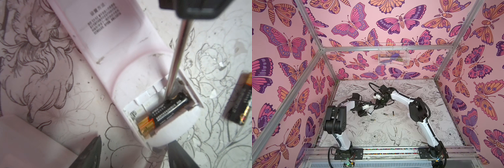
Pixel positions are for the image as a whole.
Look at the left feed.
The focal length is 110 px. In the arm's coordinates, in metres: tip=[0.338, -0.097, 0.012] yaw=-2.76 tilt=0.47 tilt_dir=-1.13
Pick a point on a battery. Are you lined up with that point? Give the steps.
Battery: at (164, 113)
Spot straight below the gripper: (132, 141)
Gap right in the image ~ 0.025 m
Gap up in the image ~ 0.028 m
Image right, in the arm's axes = (cos(yaw), sin(yaw)) = (cos(-2.76), sin(-2.76)) = (-0.928, -0.372)
Image up, in the arm's axes = (-sin(yaw), cos(yaw)) = (0.372, -0.928)
Move = gap right * image right + gap up * image up = 0.025 * (-0.928, -0.372) + 0.028 * (0.372, -0.928) = (-0.013, -0.035) m
New position = tip + move = (0.338, -0.097) + (-0.013, -0.035) = (0.325, -0.132) m
Length of the move = sqrt((-0.013)**2 + (-0.035)**2) = 0.037 m
Lined up (within 0.02 m)? 0.037 >= 0.02, so no
